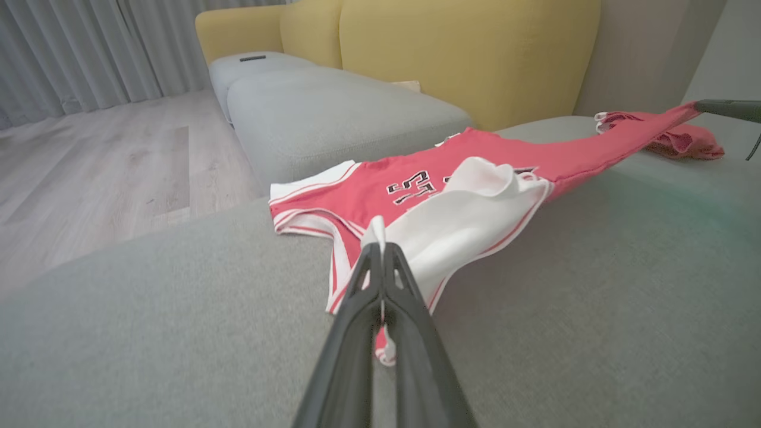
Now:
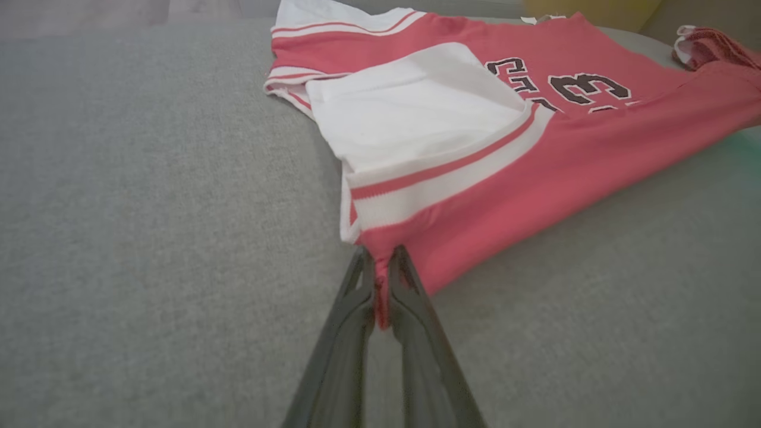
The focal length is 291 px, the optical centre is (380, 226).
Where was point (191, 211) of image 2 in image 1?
[269, 375]
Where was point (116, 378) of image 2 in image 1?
out of view
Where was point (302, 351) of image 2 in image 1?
out of view
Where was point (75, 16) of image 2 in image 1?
[112, 193]
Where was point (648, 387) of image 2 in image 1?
out of view
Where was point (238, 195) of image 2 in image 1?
[298, 356]
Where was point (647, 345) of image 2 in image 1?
[619, 406]
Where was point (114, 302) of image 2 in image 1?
out of view
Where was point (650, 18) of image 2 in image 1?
[578, 96]
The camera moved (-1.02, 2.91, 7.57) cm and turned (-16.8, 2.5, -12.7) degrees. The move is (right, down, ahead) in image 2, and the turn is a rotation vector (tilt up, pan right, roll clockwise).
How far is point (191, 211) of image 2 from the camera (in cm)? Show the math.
Same point in image 1: (269, 375)
Lens distortion: small
With the camera's turn undone = (269, 375) rotated by (16.8, -2.5, 12.7) degrees = (245, 255)
Disparity in x = 245 - 191 = 54 px
Pixels from centre = 245 - 380 = -135 px
Depth = (focal length · move right - pixels from centre · move ahead) / disparity = (291 · (-1.02) - (-135) · 7.57) / 54 = (-296.82 - (-1021.95)) / 54 = 725.13 / 54 = 13.4 cm
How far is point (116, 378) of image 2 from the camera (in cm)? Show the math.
Same point in image 1: out of view, so can't triangulate
Depth by eye ≈ 9.5 cm
